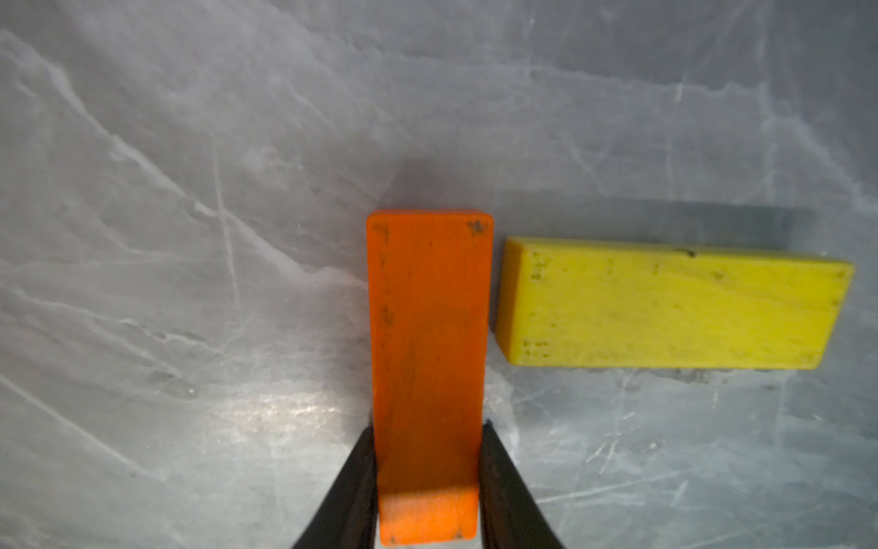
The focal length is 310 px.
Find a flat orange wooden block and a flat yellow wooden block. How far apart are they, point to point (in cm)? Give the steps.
Flat orange wooden block: at (428, 356), depth ~ 7.7 cm
Flat yellow wooden block: at (666, 309), depth ~ 7.8 cm
Difference in the image plane ~ 6.1 cm
Depth difference = 7.8 - 7.7 = 0.1 cm
Total distance = sqrt(difference in the image plane**2 + depth difference**2) = sqrt(6.1**2 + 0.1**2) = 6.1 cm
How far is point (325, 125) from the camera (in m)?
0.076
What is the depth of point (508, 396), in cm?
9.7
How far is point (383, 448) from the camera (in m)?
0.082
